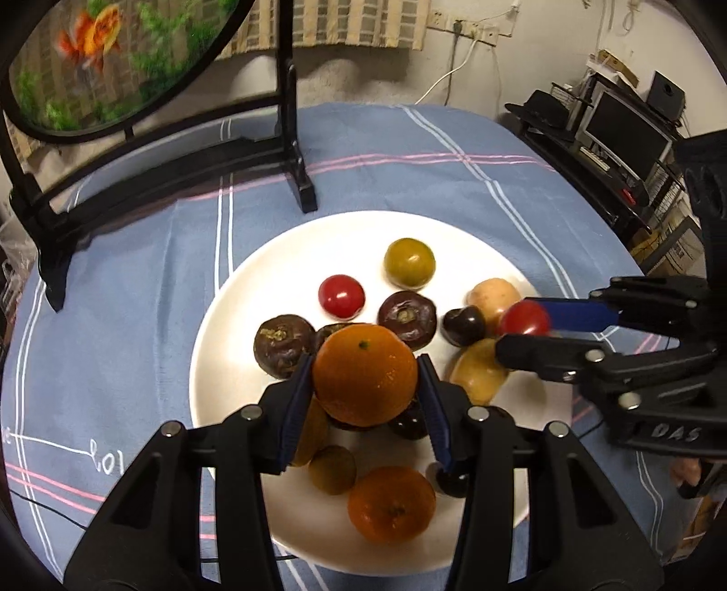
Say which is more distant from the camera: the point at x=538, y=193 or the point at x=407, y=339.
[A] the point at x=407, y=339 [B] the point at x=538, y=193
B
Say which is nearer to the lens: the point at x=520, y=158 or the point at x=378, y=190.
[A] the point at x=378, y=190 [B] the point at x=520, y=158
A
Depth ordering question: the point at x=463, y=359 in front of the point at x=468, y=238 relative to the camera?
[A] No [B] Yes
B
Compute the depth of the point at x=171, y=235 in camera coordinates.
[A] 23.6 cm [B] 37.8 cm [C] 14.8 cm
A
